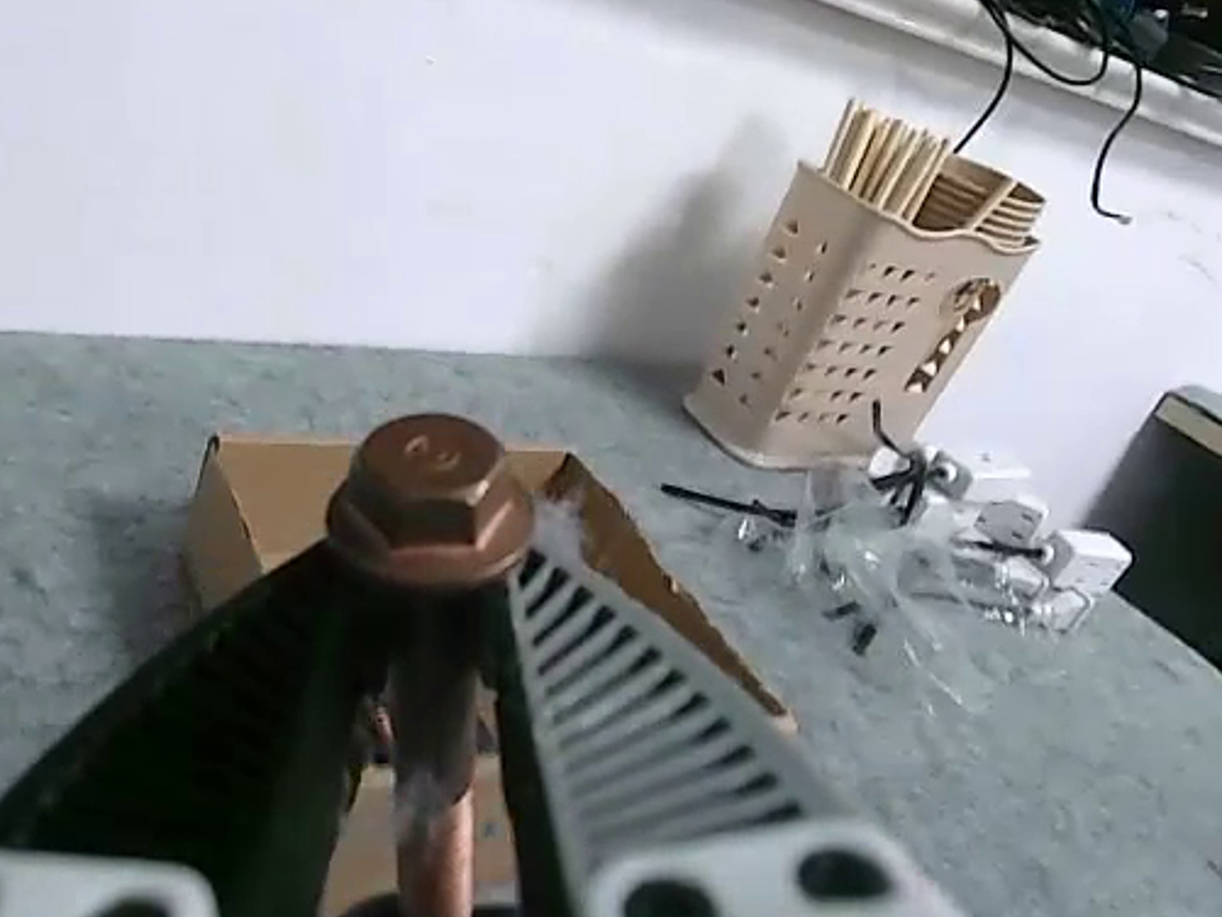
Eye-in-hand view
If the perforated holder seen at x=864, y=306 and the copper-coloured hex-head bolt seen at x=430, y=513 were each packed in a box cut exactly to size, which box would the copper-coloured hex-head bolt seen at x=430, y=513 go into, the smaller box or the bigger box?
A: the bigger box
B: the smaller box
B

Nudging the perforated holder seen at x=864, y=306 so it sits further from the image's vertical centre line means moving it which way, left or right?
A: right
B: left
A

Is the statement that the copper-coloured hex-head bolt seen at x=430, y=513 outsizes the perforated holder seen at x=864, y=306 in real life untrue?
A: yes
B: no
A

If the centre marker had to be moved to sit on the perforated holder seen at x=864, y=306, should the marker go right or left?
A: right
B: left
A

